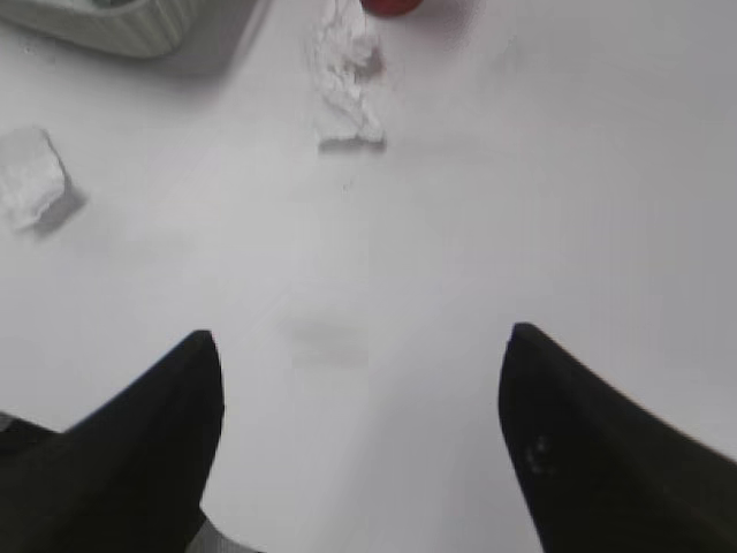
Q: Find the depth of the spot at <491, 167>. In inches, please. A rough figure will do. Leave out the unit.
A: 15
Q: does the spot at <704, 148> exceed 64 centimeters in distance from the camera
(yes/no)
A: no
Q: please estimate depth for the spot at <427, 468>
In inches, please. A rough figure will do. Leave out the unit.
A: 14
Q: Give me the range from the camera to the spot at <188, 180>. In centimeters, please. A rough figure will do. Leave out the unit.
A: 37
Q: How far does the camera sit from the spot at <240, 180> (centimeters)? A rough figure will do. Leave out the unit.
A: 37
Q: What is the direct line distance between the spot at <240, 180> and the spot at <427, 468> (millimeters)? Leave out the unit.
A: 221
